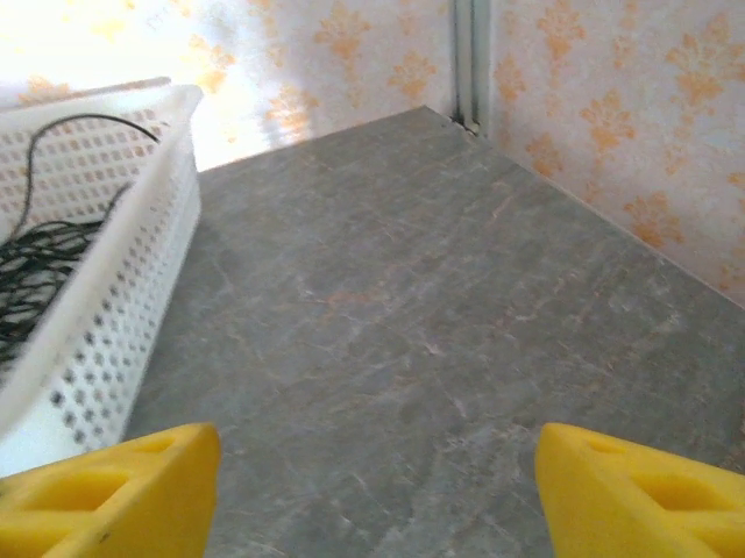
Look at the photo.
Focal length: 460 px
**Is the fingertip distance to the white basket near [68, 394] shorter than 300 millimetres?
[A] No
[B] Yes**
[B]

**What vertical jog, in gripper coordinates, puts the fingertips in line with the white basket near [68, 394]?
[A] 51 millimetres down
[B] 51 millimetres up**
[A]

